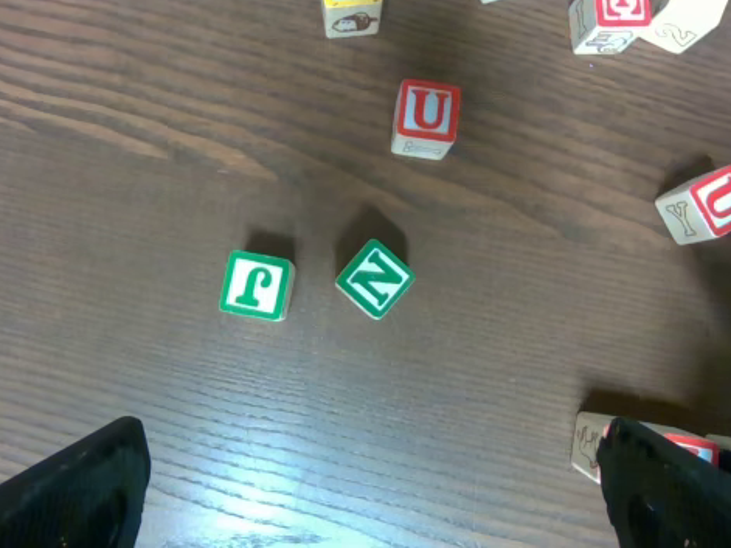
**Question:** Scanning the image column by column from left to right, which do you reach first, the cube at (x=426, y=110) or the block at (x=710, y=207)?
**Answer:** the cube

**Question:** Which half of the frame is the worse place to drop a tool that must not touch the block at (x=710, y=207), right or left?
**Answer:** right

